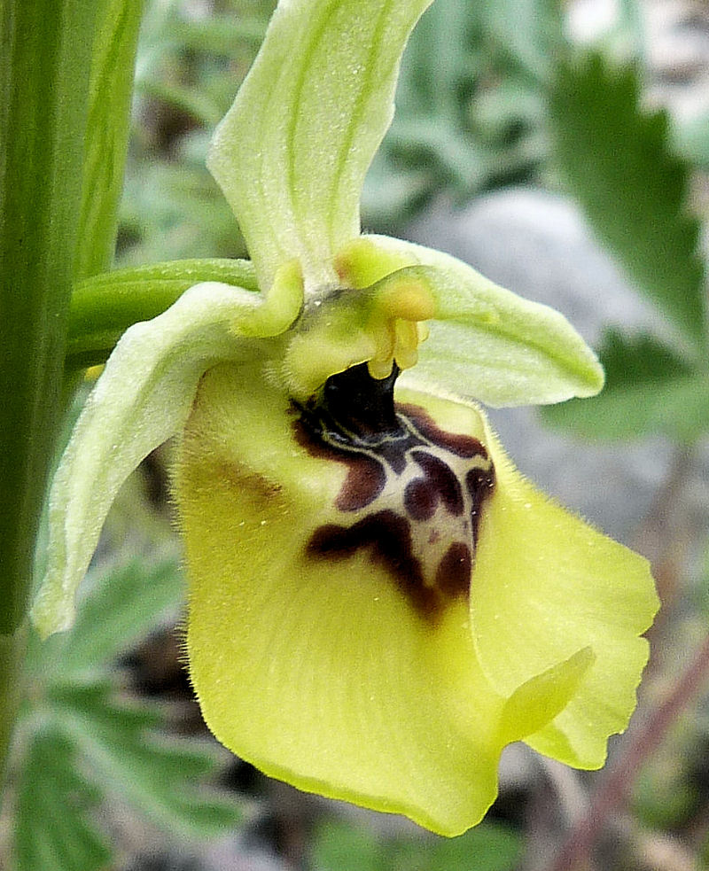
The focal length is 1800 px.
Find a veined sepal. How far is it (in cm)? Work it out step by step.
Location: (146, 416)
Endpoints: (32, 618), (287, 267)
Size in pixels = sqrt((287 - 32)^2 + (618 - 267)^2) = 434 px
Real size ≈ 1.1 cm
Depth = focal length * real size / size in pixels = 1800 * 1.1 / 434 = 4.6 cm
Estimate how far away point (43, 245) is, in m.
0.047
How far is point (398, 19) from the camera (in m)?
0.049
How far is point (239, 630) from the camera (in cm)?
4.9
